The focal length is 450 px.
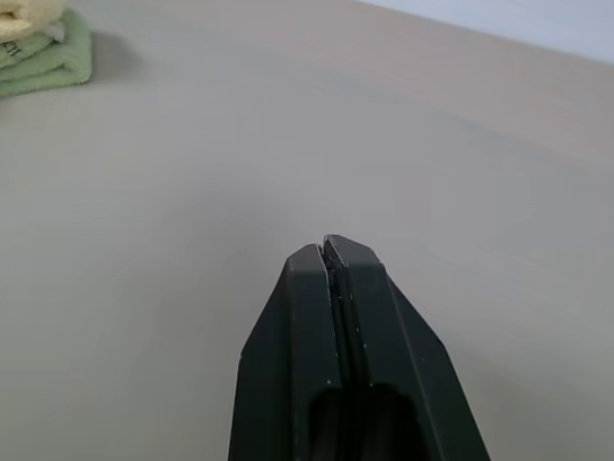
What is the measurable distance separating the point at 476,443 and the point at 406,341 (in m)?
0.01

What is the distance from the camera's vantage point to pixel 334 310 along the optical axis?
0.233 ft

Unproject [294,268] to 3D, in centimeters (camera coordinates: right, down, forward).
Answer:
(-0.2, 0.6, 7.6)

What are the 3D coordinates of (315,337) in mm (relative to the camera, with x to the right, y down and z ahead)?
(1, 15, 63)

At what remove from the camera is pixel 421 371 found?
0.06m

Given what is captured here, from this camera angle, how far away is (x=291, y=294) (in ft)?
0.23

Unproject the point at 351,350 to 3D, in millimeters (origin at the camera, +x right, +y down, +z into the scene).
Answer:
(6, 17, 64)

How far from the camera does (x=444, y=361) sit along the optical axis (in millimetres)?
65

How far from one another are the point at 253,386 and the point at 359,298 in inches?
0.82

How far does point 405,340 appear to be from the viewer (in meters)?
0.07

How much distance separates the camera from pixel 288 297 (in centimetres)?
7.1

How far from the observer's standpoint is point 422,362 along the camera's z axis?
63 millimetres

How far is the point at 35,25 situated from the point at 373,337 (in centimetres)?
37.9

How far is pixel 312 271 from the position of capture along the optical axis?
75 mm

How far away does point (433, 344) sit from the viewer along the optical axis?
0.07 metres
